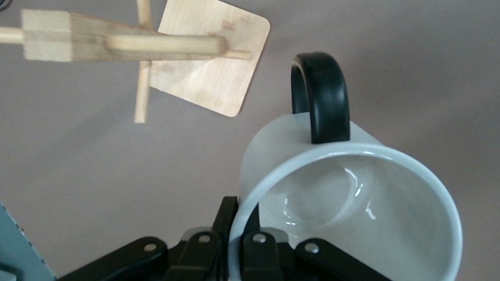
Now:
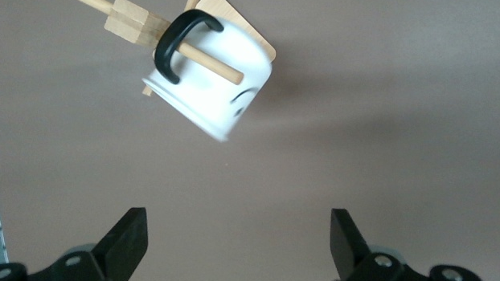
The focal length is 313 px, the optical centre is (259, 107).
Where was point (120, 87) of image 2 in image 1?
[128, 129]
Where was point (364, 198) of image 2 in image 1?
[432, 136]
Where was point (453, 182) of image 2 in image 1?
out of view
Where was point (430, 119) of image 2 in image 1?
[471, 17]
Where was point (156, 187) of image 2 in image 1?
[207, 214]
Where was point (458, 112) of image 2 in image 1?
out of view
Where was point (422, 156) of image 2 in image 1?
[479, 63]
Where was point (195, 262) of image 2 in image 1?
hidden
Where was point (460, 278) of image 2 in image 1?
on the gripper
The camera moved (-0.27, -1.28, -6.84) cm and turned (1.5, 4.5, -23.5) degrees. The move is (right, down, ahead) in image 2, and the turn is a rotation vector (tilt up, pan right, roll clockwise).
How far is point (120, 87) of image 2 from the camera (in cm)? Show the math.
Same point in image 1: (128, 129)
Lens distortion: small
Corrected for the turn = (128, 129) rotated by (-1.5, -4.5, 23.5) degrees = (99, 77)
Parallax in x = 99 − 120 = -21 px
Pixels from centre = 99 − 259 = -160 px
Depth = (focal length × move right − pixels from centre × move ahead) / parallax = (313 × (-0.27) − (-160) × (-6.84)) / (-21) = (-84.51 − 1094.4) / (-21) = -1178.91 / (-21) = 56.1 cm
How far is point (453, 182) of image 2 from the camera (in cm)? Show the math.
Same point in image 1: out of view, so can't triangulate
Estimated depth ≈ 55.5 cm
